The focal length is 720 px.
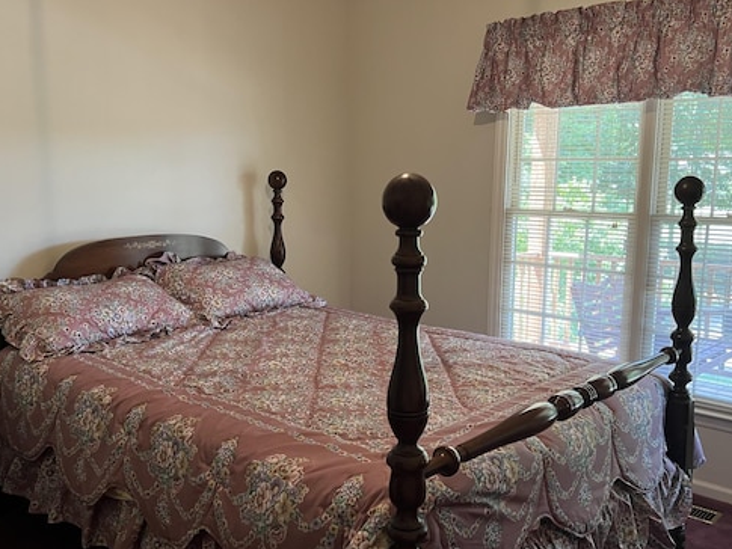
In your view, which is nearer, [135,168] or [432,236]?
[135,168]

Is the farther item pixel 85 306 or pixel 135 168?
pixel 135 168

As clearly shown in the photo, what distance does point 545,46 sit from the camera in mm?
3405

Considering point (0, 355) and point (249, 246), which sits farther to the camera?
point (249, 246)

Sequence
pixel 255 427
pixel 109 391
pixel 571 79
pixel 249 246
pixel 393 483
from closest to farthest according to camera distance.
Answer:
pixel 393 483 < pixel 255 427 < pixel 109 391 < pixel 571 79 < pixel 249 246

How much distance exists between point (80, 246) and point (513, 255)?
2130mm

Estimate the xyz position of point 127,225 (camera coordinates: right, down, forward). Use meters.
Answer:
(-1.13, -0.23, 3.43)

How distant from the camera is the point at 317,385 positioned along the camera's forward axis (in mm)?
2340

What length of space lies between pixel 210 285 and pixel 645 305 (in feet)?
6.61

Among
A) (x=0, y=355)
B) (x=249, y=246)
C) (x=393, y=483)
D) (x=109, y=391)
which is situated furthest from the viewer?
(x=249, y=246)

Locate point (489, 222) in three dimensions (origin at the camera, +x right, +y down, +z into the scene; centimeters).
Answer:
(66, -28, 383)

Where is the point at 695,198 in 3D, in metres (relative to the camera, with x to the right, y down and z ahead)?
(1.12, -0.26, 2.43)

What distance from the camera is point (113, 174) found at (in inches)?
133

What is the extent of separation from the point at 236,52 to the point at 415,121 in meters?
1.05

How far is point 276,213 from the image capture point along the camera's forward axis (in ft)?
13.0

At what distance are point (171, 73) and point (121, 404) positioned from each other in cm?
191

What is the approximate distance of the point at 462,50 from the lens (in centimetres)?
382

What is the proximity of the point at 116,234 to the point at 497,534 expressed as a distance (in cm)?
241

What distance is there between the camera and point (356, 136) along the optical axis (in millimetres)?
4409

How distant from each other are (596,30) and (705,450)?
195 cm

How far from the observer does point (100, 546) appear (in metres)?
2.56

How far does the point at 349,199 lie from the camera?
448 cm

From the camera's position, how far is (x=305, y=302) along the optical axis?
3.64 metres
